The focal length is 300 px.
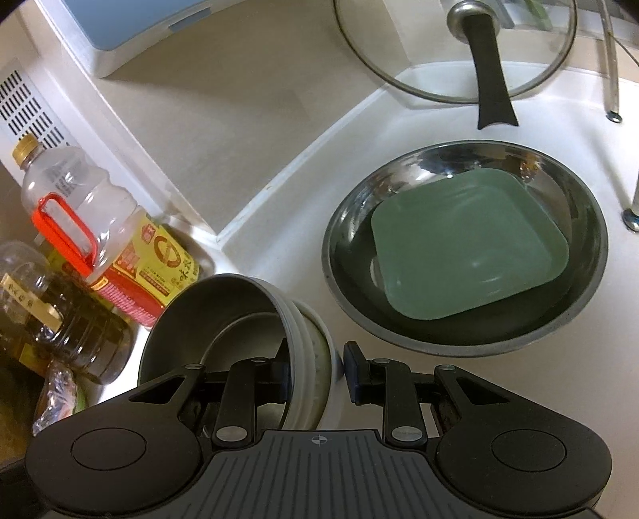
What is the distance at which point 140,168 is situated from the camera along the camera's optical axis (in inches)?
11.52

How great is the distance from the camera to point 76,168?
0.722ft

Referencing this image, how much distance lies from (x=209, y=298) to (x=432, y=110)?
450 millimetres

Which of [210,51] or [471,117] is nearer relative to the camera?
[210,51]

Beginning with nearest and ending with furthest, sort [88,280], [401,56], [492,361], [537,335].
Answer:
1. [537,335]
2. [492,361]
3. [88,280]
4. [401,56]

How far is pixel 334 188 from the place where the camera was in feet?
1.212

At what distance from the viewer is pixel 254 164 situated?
307 millimetres

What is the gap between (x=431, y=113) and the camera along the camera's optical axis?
0.403 m

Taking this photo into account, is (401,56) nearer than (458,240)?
No

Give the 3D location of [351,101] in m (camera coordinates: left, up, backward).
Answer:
(-0.046, 0.251, -0.373)

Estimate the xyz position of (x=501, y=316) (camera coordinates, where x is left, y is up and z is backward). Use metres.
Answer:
(-0.104, -0.023, -0.147)

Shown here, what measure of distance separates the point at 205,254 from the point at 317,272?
0.172 m

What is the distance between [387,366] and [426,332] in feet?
0.259

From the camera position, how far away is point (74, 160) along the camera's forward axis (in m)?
0.217

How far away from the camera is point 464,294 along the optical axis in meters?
0.181

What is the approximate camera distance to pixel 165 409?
0.061 meters

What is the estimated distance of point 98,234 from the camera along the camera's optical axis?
9.64 inches

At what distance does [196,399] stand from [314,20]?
1.394 ft

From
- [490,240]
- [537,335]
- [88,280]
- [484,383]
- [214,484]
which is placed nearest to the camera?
[214,484]

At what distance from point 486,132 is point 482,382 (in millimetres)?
371

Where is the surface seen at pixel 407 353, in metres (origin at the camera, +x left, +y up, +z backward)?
(-0.062, -0.055, -0.199)

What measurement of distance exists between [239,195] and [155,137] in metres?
0.113

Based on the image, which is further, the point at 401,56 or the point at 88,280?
the point at 401,56
